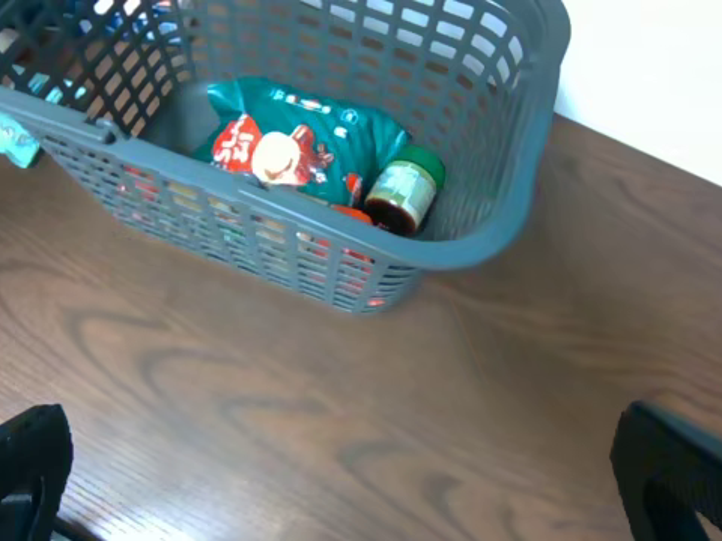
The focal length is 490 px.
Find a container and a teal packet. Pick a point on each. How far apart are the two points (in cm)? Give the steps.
Container: at (439, 60), depth ≈ 49.6 cm
Teal packet: at (316, 143), depth ≈ 52.6 cm
Gap across the image ≈ 14.9 cm
Depth gap = 52.6 - 49.6 = 3.0 cm
Distance = √(gap across the image² + depth gap²) = √(14.9² + 3.0²) = 15.2 cm
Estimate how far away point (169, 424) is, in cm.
50.9
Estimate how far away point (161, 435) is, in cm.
50.4
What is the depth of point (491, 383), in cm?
55.1
